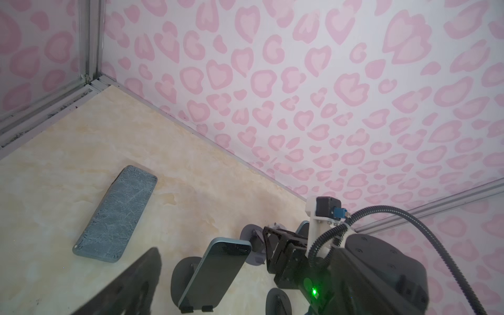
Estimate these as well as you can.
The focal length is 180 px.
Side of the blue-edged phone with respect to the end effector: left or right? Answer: left
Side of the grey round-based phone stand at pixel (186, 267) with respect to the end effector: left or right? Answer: left
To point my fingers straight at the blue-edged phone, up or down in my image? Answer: down
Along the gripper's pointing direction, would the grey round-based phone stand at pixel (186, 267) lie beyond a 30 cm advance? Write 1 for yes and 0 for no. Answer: 0
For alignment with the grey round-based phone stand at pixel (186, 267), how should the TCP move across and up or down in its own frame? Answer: left by 12.1 cm and down by 26.1 cm
